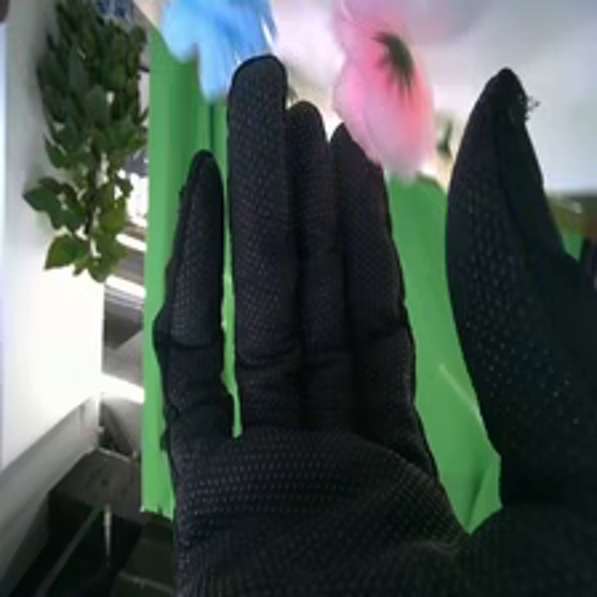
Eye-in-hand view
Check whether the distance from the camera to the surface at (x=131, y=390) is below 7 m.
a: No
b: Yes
b
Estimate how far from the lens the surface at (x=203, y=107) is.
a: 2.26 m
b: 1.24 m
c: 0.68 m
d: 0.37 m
b
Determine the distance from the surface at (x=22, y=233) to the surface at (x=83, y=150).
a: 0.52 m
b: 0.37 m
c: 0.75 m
a
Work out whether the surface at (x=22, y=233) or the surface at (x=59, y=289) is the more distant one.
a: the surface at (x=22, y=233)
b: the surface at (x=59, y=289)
b
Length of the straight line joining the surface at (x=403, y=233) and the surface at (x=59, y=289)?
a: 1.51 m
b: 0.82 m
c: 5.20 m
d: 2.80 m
d
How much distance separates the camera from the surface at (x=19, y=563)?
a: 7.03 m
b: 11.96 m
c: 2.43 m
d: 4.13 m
c
